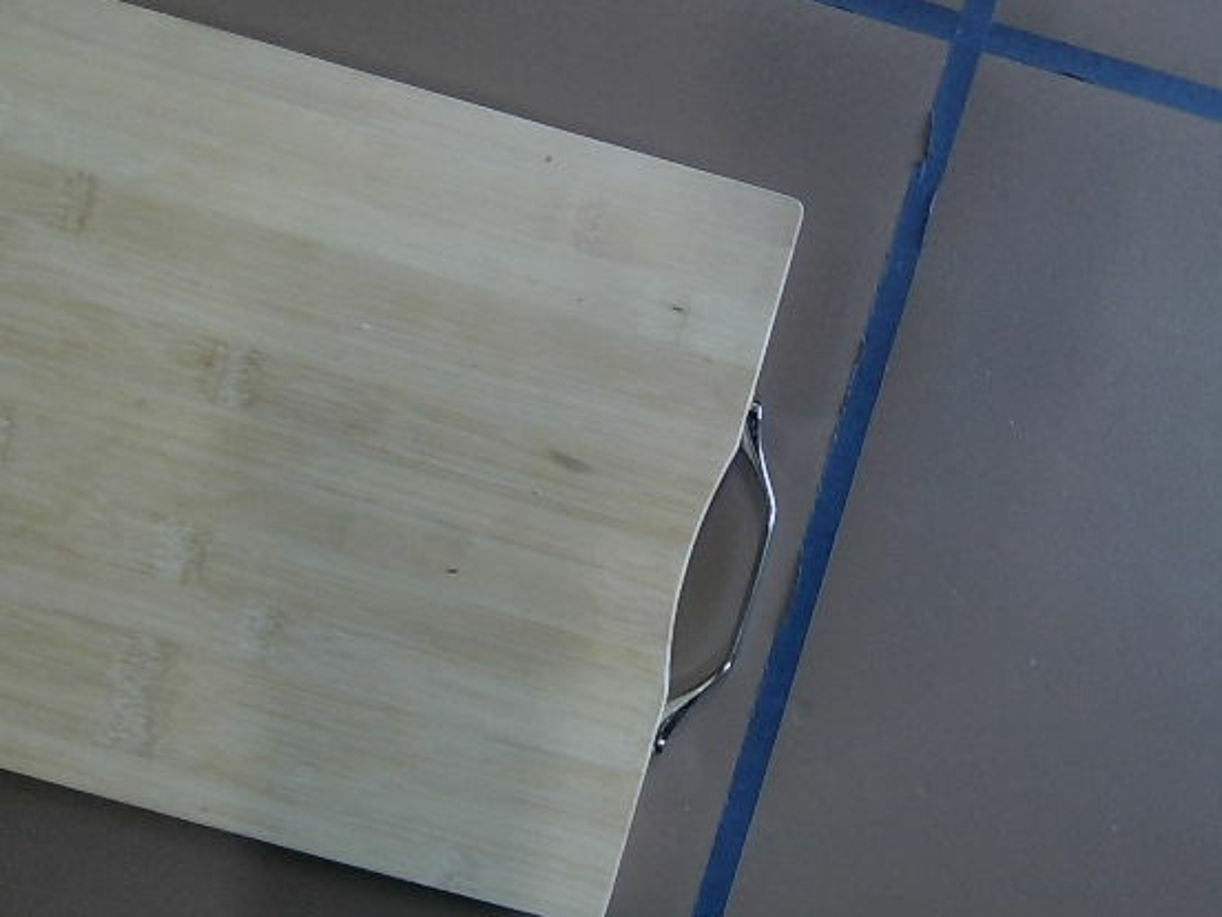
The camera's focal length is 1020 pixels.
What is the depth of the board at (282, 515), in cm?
32.1
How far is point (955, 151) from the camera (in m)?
0.334
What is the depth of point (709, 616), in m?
0.334
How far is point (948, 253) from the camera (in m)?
0.335
